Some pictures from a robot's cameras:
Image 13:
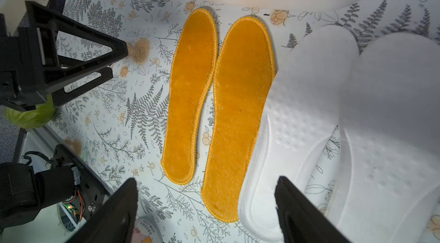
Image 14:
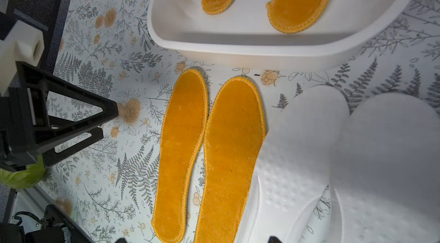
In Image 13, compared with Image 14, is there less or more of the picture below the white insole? more
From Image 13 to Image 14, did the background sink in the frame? yes
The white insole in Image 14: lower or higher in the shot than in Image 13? lower
